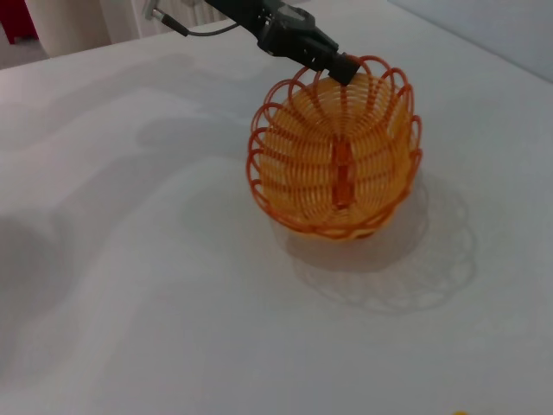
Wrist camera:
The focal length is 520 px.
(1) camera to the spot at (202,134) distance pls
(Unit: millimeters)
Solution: ~524 mm.
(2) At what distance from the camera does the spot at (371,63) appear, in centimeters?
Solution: ~61.5 cm.
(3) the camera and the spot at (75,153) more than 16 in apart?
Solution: Yes.
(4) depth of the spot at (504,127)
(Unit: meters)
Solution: ~0.484 m.
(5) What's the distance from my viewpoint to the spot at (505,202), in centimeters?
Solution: ~40.0 cm.
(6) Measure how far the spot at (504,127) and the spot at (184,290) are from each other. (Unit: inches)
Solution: ~12.8 in.
